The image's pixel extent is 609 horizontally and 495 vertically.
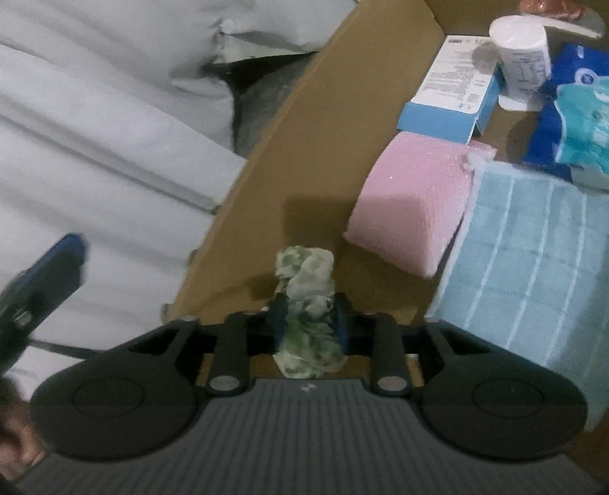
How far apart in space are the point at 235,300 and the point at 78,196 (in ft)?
3.046

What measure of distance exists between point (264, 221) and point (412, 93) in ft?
0.629

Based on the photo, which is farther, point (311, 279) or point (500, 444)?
point (311, 279)

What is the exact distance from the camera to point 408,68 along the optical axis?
22.2 cm

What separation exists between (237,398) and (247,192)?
137 millimetres

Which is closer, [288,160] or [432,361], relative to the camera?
[432,361]

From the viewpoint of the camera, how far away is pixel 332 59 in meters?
0.183

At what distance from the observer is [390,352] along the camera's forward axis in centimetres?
7.1

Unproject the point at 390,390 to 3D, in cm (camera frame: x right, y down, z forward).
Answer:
(1.9, 3.4, 5.5)

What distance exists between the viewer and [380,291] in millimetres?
216

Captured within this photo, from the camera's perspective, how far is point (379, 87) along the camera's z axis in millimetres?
213

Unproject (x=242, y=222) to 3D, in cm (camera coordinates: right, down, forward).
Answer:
(-3.9, -1.2, 17.6)

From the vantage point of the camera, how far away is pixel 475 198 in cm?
18.4

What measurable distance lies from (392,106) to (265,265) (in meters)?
0.178

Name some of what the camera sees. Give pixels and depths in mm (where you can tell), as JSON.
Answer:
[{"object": "light blue towel", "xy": [532, 274]}, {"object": "open cardboard box", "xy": [305, 126], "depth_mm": 185}, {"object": "white roll", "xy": [521, 57]}, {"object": "pink bubble-wrap pack", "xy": [407, 209]}, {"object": "blue tissue pack", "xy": [578, 130]}]

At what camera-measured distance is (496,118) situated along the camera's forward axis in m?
0.185

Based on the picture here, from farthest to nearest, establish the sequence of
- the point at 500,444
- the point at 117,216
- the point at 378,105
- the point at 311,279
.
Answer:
the point at 117,216
the point at 378,105
the point at 311,279
the point at 500,444

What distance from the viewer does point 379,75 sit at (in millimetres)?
209
